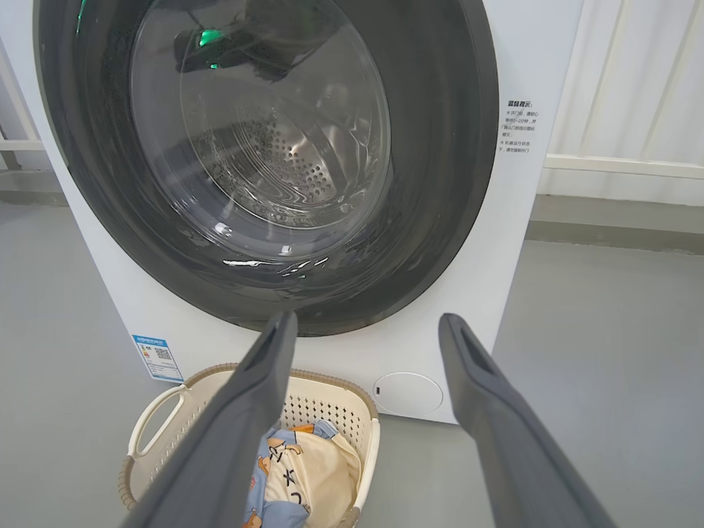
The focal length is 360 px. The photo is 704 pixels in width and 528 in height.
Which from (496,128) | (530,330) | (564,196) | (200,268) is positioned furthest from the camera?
(564,196)

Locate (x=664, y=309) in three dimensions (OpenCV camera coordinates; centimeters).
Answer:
(72.8, 10.7, 82.8)

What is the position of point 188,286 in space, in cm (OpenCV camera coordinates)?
(-20.8, 2.8, 46.3)

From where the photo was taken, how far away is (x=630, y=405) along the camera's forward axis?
61.1cm

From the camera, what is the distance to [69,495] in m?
0.50

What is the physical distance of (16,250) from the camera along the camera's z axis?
1.10 meters

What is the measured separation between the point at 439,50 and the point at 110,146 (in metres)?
0.36

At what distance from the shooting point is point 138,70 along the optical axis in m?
0.37

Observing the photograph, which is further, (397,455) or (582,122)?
(582,122)

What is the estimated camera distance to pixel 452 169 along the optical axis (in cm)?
31.7

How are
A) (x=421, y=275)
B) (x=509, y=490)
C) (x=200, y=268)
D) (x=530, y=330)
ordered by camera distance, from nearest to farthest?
1. (x=509, y=490)
2. (x=421, y=275)
3. (x=200, y=268)
4. (x=530, y=330)

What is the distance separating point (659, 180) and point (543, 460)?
59.21 inches

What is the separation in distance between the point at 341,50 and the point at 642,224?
3.756 ft

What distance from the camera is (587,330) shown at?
774mm

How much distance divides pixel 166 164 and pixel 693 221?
56.11 inches

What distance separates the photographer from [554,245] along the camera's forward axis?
1097 millimetres

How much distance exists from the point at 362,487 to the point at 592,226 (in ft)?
3.49

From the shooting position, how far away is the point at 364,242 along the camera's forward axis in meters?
0.40

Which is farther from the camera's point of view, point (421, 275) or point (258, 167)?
point (258, 167)

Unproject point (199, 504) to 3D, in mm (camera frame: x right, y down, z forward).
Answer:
(-23, 36, 54)

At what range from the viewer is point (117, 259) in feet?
1.67

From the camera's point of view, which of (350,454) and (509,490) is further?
(350,454)

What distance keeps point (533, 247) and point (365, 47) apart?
36.83 inches
